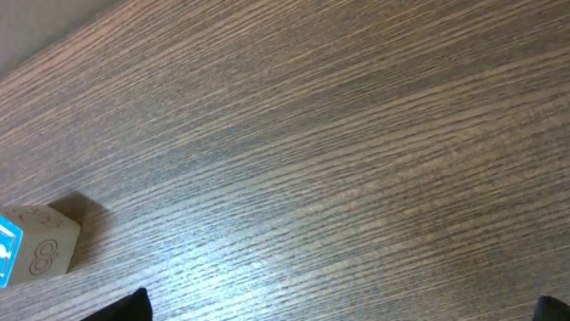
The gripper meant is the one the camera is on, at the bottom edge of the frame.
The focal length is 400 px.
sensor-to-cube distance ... 0.18 meters
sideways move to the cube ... left: 0.14 meters
